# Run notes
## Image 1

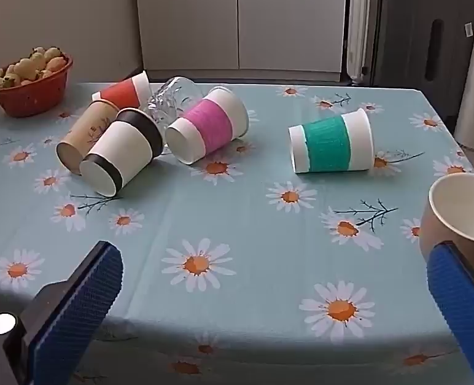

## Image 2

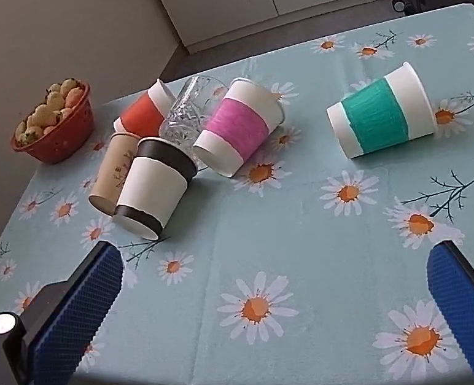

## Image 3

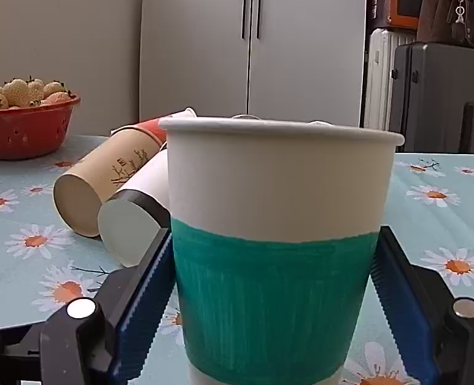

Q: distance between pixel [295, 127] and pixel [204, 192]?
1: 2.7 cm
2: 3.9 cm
1
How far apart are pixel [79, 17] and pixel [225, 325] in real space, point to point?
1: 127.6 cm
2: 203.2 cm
1
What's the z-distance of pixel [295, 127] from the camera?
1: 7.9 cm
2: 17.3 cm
1
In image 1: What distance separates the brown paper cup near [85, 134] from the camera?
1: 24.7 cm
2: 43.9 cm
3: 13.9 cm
2
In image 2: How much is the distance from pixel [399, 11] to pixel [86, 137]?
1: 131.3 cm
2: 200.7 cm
1
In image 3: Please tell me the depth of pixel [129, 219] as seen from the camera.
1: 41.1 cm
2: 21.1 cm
2
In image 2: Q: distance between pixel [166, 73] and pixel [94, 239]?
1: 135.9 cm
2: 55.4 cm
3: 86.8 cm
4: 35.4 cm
1
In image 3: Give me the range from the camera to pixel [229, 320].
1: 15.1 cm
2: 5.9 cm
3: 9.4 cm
3
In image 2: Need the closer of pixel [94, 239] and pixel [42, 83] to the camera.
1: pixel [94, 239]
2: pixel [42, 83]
1
